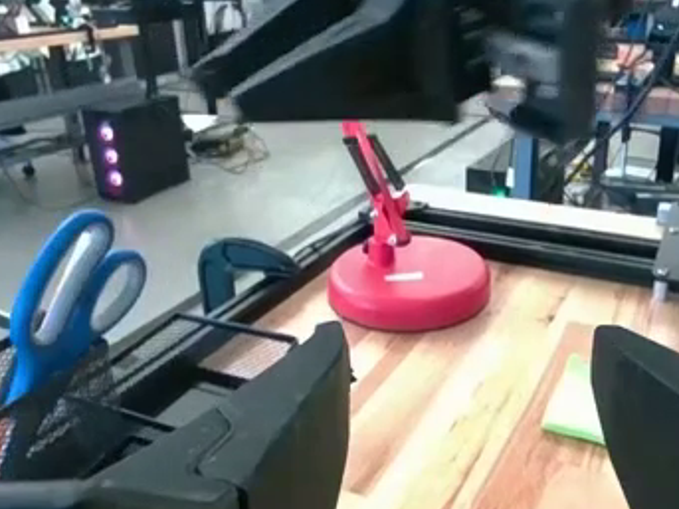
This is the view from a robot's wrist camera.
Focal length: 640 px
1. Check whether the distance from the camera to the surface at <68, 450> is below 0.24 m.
No
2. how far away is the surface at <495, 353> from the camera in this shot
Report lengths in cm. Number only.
49.1
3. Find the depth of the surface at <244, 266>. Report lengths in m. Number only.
0.615
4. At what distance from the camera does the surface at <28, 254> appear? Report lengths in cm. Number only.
303.0
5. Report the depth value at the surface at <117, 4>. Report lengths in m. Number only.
3.899
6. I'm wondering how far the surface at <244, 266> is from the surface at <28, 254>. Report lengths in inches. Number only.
107.4
